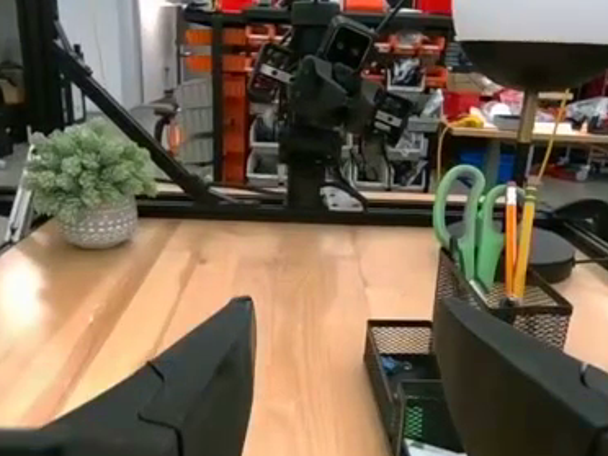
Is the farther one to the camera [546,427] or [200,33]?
[200,33]

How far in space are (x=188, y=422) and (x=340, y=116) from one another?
21.53 inches

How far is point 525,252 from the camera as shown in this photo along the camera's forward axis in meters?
0.372

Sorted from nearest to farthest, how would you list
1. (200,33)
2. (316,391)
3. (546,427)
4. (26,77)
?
1. (546,427)
2. (316,391)
3. (26,77)
4. (200,33)

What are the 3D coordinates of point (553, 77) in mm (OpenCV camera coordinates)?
(255, -154, 545)

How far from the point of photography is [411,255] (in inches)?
25.96

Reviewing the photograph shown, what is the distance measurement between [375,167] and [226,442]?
2336mm

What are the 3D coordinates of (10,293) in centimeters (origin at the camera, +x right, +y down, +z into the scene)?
(-29.3, 6.5, 51.8)

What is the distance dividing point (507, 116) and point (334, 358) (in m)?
2.348

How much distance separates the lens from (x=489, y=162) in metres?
2.656

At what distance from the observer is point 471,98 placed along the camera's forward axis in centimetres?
254.6

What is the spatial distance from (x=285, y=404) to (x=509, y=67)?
0.411 metres

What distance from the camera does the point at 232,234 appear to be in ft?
2.329

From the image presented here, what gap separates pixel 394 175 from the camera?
239.1cm

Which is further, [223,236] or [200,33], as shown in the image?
[200,33]

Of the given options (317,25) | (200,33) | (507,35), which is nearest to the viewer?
(507,35)

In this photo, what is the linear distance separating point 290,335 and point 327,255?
0.653 ft

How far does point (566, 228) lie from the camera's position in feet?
2.428

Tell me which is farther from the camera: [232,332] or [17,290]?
[17,290]

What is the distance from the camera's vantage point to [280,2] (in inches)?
88.35

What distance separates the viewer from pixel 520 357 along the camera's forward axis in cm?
7.7

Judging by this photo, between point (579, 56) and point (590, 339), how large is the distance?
0.270 m

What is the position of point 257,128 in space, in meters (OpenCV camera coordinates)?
(-0.216, -0.459, 2.438)
